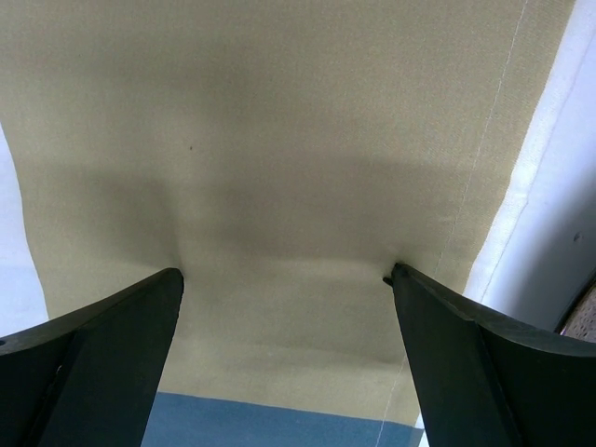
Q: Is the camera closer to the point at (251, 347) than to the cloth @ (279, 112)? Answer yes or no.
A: no
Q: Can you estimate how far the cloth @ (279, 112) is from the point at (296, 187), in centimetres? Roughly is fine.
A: 3
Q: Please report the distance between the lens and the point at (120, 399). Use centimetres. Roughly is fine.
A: 10
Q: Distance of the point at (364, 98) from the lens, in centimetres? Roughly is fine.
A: 12
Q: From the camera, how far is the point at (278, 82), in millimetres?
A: 120
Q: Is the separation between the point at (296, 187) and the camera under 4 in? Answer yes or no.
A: no
